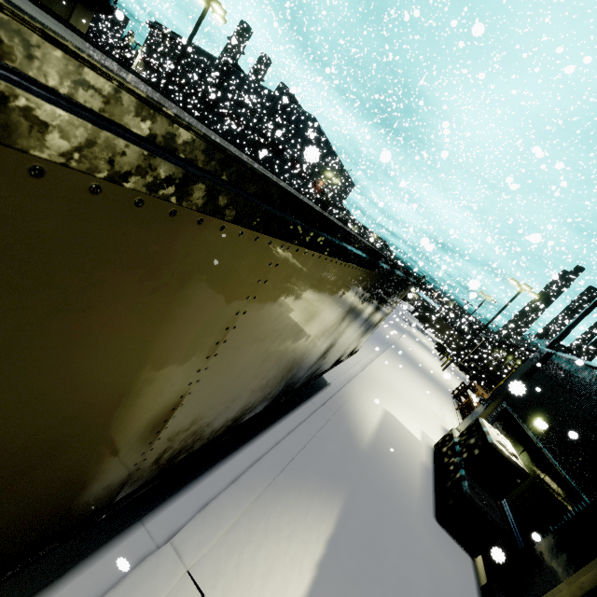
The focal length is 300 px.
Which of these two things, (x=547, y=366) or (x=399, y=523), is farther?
(x=547, y=366)

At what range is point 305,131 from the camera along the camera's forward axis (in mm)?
41750

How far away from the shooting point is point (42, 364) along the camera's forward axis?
99 centimetres

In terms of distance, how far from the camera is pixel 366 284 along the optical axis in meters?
3.78

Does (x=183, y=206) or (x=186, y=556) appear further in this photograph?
(x=186, y=556)

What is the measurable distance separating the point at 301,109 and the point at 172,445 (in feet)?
159

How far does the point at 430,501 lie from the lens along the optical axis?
278 inches

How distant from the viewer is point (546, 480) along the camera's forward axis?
6.82 m

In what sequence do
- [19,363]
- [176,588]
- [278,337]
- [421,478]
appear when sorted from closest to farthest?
[19,363] < [278,337] < [176,588] < [421,478]

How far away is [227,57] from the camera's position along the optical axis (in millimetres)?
46375

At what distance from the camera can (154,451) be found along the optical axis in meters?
2.25

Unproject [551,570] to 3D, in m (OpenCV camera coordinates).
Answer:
(4.03, 4.33, 4.75)

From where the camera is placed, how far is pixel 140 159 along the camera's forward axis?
770 mm

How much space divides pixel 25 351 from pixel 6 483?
812 mm

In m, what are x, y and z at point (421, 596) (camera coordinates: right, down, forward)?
(1.88, 4.57, 4.57)

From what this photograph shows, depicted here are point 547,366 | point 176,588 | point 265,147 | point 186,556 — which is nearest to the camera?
point 176,588

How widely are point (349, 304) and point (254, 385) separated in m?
1.59

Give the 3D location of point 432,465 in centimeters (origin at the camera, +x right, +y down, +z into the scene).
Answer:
(395, 494, 881)

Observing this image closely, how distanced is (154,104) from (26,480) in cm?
168

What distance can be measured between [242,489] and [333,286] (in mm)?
3190

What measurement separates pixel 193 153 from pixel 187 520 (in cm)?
418

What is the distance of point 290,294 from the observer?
216 centimetres

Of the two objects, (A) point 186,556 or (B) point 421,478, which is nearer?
(A) point 186,556
